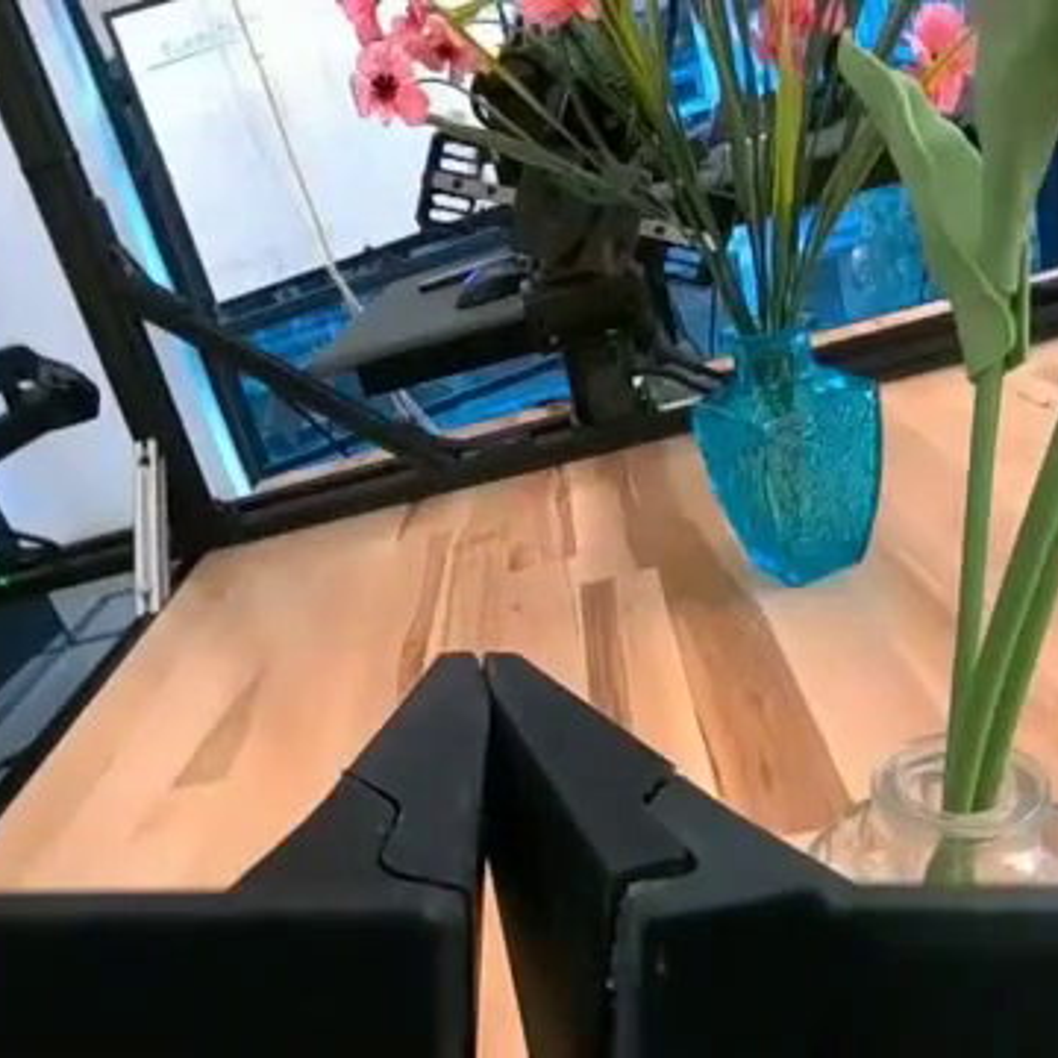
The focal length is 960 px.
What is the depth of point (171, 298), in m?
0.754
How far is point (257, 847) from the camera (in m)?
0.413
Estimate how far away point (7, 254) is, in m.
2.948
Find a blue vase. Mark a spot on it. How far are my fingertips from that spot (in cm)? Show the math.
Where the fingertips would meet: at (494, 694), depth ≈ 10.9 cm
Blue vase: at (789, 442), depth ≈ 44.4 cm
Ahead = object depth - fingertip depth = 44.4 - 10.9 = 33.5 cm
Right of the fingertips ≈ 16.9 cm
Down from the fingertips ≈ -6.0 cm
Straight-line distance = sqrt(ahead^2 + right^2 + down^2) = sqrt(33.5^2 + 16.9^2 + (-6.0)^2) = 38.0 cm
